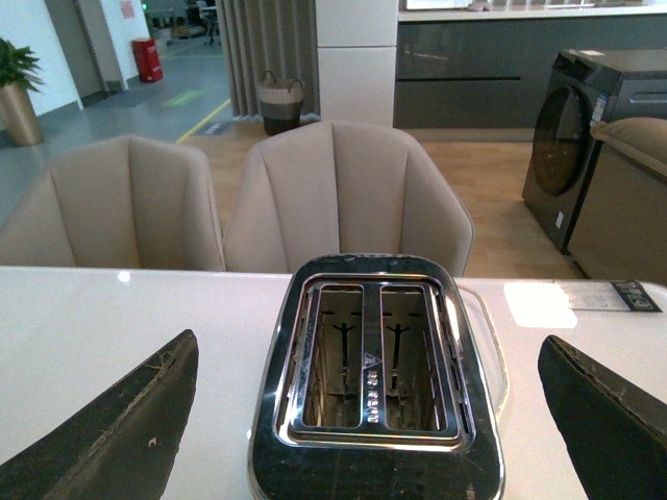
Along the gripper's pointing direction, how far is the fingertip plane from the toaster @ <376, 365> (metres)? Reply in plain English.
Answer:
0.141 m ahead.
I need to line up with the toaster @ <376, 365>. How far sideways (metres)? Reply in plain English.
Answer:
It comes to 0.022 m to the right.
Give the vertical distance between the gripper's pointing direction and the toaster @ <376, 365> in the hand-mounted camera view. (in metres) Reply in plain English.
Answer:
Moving 0.146 m down aligns it.
